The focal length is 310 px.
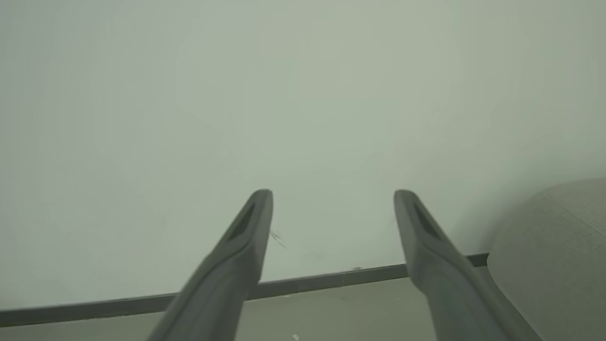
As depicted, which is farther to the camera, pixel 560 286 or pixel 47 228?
pixel 47 228

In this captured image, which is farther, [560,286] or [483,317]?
[560,286]

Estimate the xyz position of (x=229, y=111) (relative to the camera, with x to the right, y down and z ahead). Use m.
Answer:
(-0.108, -0.088, 0.463)

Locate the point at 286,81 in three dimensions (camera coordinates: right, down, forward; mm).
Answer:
(-23, -131, 448)

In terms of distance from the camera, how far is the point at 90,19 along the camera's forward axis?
1.232 feet

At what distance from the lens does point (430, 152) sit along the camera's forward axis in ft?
1.81

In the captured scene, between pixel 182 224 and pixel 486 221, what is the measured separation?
0.65 metres

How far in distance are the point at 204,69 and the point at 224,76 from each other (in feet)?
0.09

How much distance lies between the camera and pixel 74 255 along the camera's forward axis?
0.57 m

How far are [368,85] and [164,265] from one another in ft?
1.64

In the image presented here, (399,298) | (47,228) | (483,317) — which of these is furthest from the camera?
(399,298)

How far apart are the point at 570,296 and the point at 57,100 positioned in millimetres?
794

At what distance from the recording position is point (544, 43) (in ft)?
1.50

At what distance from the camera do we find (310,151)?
20.42 inches

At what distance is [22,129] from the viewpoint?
44.2 centimetres

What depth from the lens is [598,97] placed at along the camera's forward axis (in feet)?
1.74

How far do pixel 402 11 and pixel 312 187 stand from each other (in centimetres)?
32.1

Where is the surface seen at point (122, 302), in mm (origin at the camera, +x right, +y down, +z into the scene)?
(-351, 258, 642)

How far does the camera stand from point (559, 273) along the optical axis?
0.45 metres

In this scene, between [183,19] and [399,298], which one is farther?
[399,298]

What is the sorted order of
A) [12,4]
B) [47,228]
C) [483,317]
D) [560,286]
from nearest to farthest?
[483,317] → [12,4] → [560,286] → [47,228]

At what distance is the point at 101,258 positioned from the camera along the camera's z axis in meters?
0.59

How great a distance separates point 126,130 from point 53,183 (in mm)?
149
